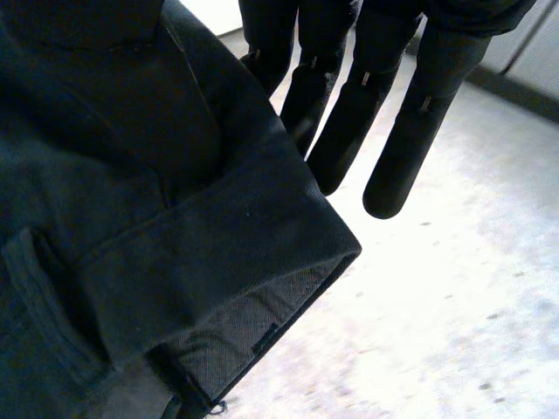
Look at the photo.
<question>what depth is point (487, 320) at
[cm]</question>
<answer>57.9</answer>
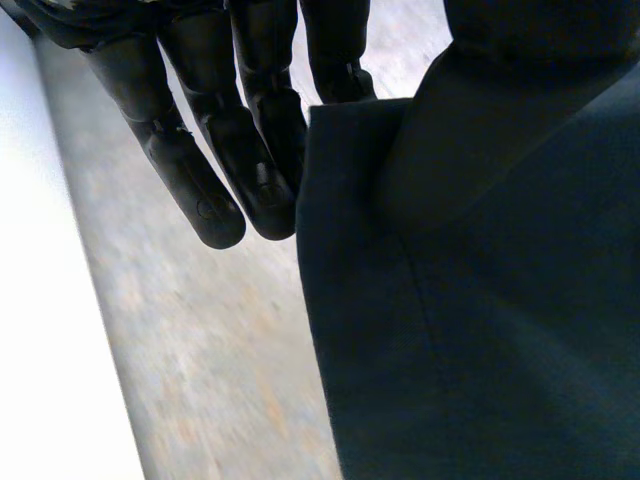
<question>what depth is point (227, 355) at
[cm]</question>
<answer>68.2</answer>
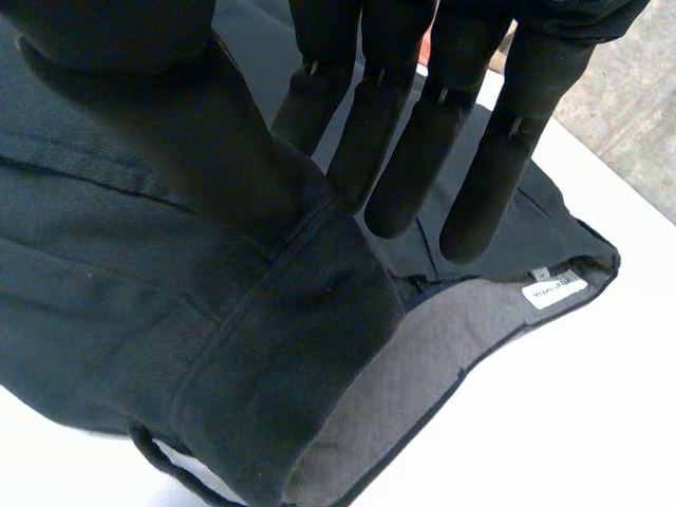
<question>what depth is point (601, 459) at
[cm]</question>
<answer>21.1</answer>
